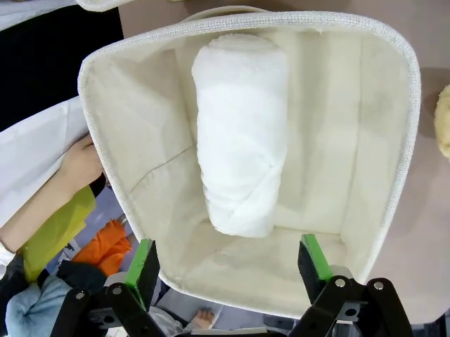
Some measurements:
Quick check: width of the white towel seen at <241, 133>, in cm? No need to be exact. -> 8 cm
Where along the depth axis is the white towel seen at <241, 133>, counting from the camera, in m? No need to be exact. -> 0.21 m
